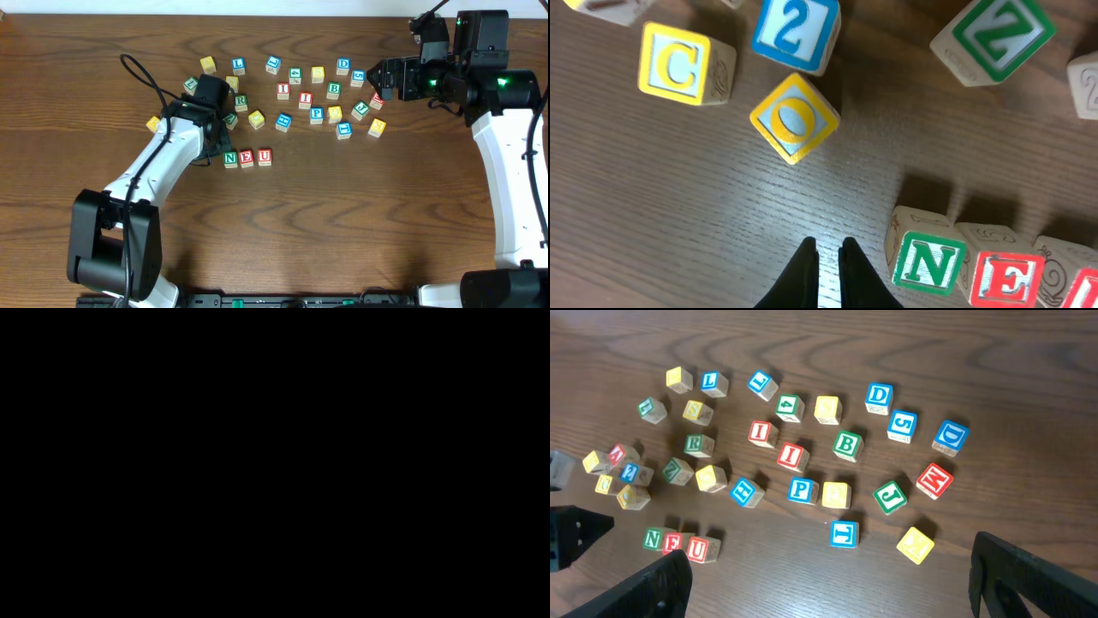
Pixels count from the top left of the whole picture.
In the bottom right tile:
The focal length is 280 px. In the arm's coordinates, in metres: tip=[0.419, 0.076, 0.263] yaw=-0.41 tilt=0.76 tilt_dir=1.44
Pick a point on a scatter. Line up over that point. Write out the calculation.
Scatter: at (843, 535)
Where the gripper would land: (878, 552)
Error right in the picture ~ -0.038 m
Error up in the picture ~ 0.022 m
Picture right, in the arm's axes = (cos(yaw), sin(yaw)) = (cos(-0.41), sin(-0.41)) = (0.917, -0.399)
Picture up, in the arm's axes = (-sin(yaw), cos(yaw)) = (0.399, 0.917)
Move = error right * picture right + error up * picture up = -0.038 * (0.917, -0.399) + 0.022 * (0.399, 0.917) = (-0.026, 0.035) m
New position = tip + move = (0.419, 0.076) + (-0.026, 0.035) = (0.393, 0.111) m
Length of the move = sqrt((-0.026)**2 + 0.035**2) = 0.044 m
Lined up before the move (within 0.02 m)? 0.044 >= 0.02, so no
